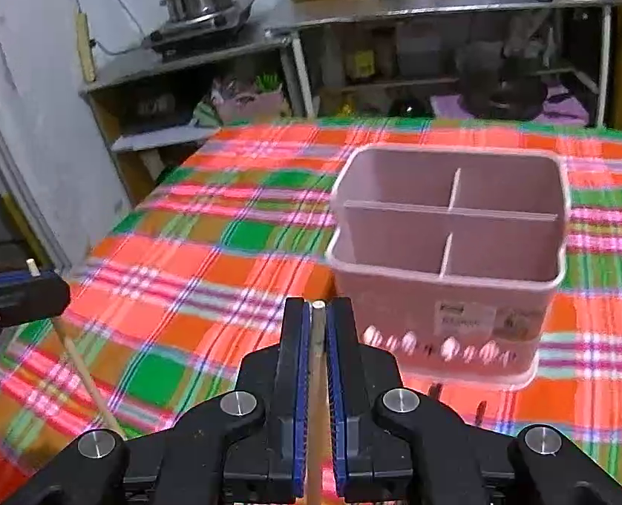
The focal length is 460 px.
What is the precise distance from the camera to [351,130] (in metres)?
0.662

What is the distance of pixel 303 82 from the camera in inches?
52.38

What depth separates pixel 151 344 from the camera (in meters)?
0.399

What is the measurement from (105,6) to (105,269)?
1.411 metres

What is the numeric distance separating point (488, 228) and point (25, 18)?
1.406 metres

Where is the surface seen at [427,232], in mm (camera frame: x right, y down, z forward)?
(77, -12, 296)

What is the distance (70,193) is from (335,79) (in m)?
1.044

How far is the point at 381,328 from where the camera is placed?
31.5 centimetres

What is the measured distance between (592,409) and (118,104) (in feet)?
5.407

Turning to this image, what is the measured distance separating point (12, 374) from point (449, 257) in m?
0.428

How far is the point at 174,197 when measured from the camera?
58.8cm

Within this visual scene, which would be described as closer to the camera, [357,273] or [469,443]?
[469,443]

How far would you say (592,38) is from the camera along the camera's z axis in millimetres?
1263

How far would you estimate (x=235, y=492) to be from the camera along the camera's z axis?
69mm

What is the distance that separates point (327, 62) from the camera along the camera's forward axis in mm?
1577

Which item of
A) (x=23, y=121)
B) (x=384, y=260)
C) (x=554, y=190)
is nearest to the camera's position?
(x=554, y=190)

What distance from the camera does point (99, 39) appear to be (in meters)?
1.400

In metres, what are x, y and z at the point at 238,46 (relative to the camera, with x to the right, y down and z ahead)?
(-0.217, -0.607, 1.246)

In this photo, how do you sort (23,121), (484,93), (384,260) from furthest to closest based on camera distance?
(484,93) > (23,121) > (384,260)

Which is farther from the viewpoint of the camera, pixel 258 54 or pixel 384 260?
pixel 258 54

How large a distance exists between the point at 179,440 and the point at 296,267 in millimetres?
369

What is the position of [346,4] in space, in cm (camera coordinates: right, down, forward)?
(11.6, -80.4, 133.3)

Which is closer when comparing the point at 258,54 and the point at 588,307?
the point at 588,307
